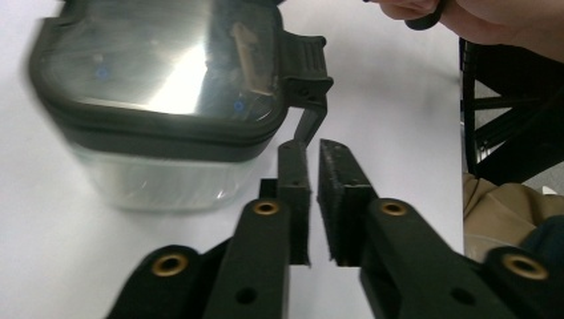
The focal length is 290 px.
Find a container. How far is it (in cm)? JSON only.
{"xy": [152, 116], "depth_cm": 8.0}
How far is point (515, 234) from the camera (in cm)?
26.0
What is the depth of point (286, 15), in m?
0.249
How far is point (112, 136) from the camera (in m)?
0.081
